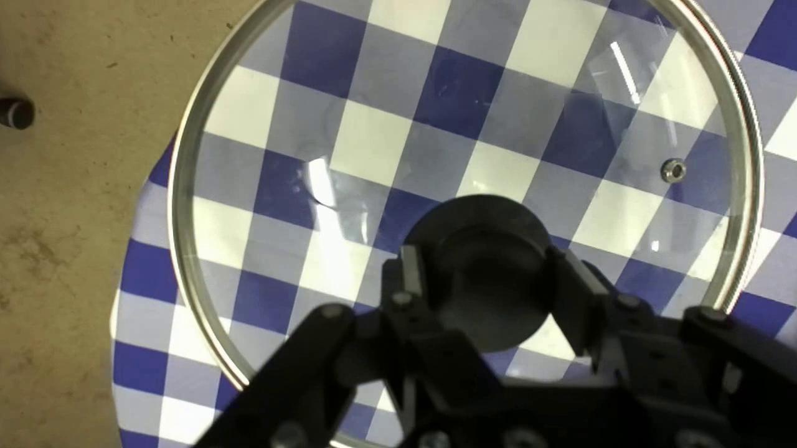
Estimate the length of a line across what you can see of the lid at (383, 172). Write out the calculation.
True size ≈ 24.3 cm
Endpoints: (171, 206), (754, 114)
Size in pixels = √((754 − 171)² + (206 − 114)²) = 590 px
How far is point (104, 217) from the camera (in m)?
1.209
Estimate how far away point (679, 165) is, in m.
0.280
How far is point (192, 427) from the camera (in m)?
0.375
